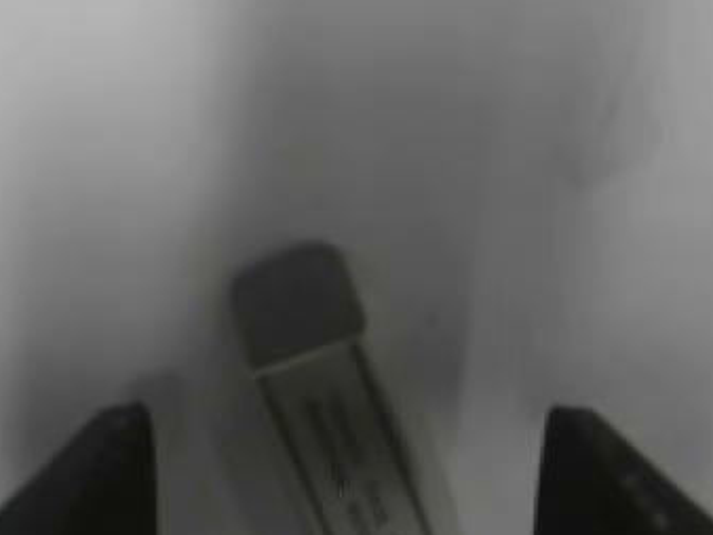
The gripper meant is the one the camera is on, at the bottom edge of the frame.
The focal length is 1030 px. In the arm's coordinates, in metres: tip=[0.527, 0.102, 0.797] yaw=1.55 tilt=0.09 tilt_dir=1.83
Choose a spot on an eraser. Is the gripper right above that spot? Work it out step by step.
Eraser: at (357, 477)
Spot straight below the gripper: (336, 453)
Gap right in the picture ≈ 0.002 m
Gap up in the picture ≈ -0.004 m
Picture right, in the arm's axes = (cos(yaw), sin(yaw)) = (cos(1.55), sin(1.55)) = (0.021, 1.000)
Picture up, in the arm's axes = (-sin(yaw), cos(yaw)) = (-1.000, 0.021)
Move = gap right · picture right + gap up · picture up = 0.002 · (0.021, 1.000) + (-0.004) · (-1.000, 0.021) = (0.004, 0.002) m
Target = tip + move = (0.527, 0.102) + (0.004, 0.002) = (0.531, 0.104) m
Distance to move = √(0.004² + 0.002²) = 0.004 m
Lined up (within 0.02 m)? 0.004 < 0.02, so yes
